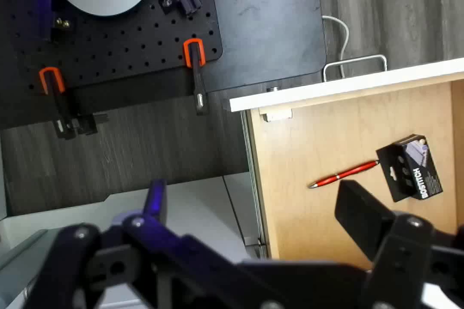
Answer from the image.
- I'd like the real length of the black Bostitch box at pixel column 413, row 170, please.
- I'd guess 11.2 cm.
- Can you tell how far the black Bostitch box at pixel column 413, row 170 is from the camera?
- It's 54.5 cm away.
